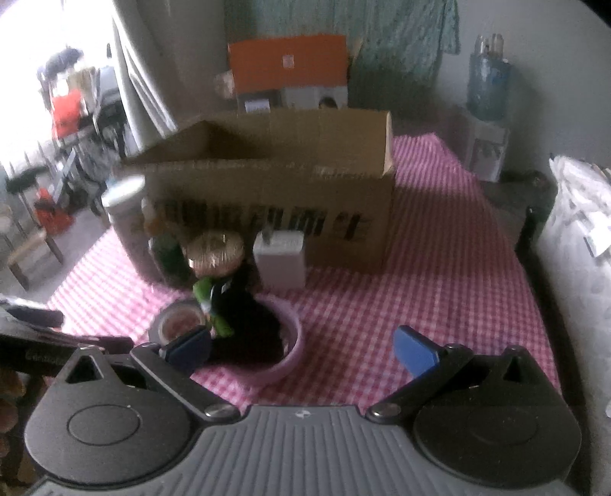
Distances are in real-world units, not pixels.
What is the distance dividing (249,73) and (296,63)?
0.176 metres

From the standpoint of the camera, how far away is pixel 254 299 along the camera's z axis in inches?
8.64

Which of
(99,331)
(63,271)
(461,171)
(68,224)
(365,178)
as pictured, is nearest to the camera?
(365,178)

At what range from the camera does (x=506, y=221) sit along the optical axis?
111.1 centimetres

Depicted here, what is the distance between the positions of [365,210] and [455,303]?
0.400 feet

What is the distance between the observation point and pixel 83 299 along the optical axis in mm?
267

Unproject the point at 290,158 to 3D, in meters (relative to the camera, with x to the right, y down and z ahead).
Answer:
(-0.020, -0.159, 0.425)

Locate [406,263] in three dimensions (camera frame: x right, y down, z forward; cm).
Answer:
(10.6, 0.4, 28.0)

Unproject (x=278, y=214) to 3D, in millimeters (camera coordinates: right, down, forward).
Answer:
(-21, -40, 245)

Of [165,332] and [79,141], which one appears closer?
[165,332]

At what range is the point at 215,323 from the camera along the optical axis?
19.7 cm

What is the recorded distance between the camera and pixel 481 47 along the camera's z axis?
37.65 inches

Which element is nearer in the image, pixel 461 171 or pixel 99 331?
pixel 99 331

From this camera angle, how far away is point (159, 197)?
10.43 inches

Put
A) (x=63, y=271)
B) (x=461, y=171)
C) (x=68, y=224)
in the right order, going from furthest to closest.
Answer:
1. (x=68, y=224)
2. (x=63, y=271)
3. (x=461, y=171)

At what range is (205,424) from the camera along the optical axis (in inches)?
2.10

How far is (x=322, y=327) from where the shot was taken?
0.230 m

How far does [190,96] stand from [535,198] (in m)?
2.001

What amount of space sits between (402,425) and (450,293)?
0.225 meters

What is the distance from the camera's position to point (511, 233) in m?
1.043

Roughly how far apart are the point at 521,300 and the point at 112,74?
2.267 metres

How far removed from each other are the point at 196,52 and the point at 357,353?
5.050 feet

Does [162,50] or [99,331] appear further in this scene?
[162,50]
